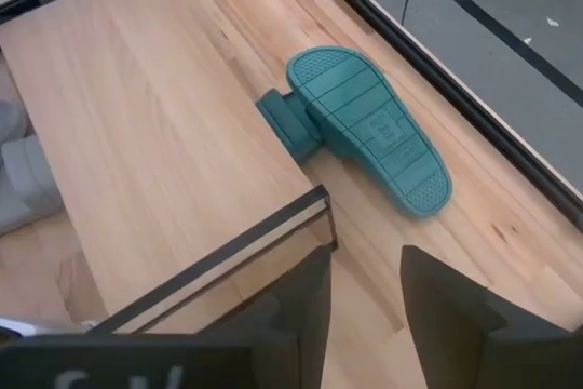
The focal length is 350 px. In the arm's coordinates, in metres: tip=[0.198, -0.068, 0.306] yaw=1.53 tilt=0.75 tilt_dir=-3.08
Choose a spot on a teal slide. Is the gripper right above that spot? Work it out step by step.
Teal slide: at (343, 112)
Going straight down, the gripper lands at: (371, 317)
Offset right in the image: about -0.025 m
Offset up in the image: about 0.225 m
Image right, in the arm's axes = (cos(yaw), sin(yaw)) = (cos(1.53), sin(1.53)) = (0.041, 0.999)
Image up, in the arm's axes = (-sin(yaw), cos(yaw)) = (-0.999, 0.041)
Move = offset right * image right + offset up * image up = -0.025 * (0.041, 0.999) + 0.225 * (-0.999, 0.041) = (-0.226, -0.016) m
Target = tip + move = (0.198, -0.068) + (-0.226, -0.016) = (-0.028, -0.084) m
Length of the move = sqrt((-0.226)^2 + (-0.016)^2) = 0.227 m
Lined up (within 0.02 m)? 0.227 >= 0.02, so no
